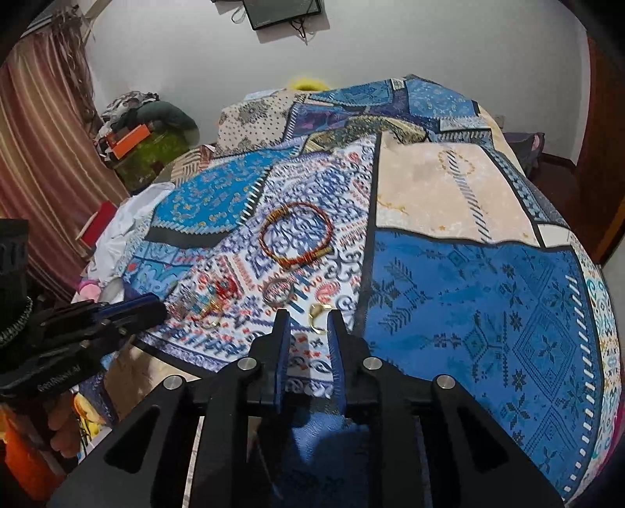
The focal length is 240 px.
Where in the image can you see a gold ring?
[317, 317]

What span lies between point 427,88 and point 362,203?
2.041 feet

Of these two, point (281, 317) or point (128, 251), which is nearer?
point (281, 317)

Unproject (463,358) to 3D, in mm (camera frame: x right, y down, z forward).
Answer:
(81, 51, 96)

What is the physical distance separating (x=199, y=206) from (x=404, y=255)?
0.321 m

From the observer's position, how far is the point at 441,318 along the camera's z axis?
0.390 feet

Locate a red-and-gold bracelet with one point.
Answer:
(297, 237)

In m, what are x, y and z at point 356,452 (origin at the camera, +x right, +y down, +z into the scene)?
(0.021, 0.079, 0.074)

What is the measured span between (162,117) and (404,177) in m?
1.711

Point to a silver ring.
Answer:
[278, 292]

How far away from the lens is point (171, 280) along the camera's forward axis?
0.875 ft

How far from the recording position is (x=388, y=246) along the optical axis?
16.5 cm

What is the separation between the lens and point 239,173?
15.18 inches

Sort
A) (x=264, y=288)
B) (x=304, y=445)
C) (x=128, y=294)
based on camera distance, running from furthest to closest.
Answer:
(x=128, y=294), (x=264, y=288), (x=304, y=445)

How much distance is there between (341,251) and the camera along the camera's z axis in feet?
0.564

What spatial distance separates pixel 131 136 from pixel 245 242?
1596 millimetres

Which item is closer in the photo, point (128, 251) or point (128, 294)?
point (128, 294)

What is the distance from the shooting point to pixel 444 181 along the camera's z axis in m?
0.232

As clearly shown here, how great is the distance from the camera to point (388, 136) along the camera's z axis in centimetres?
28.9

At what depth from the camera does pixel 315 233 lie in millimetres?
189
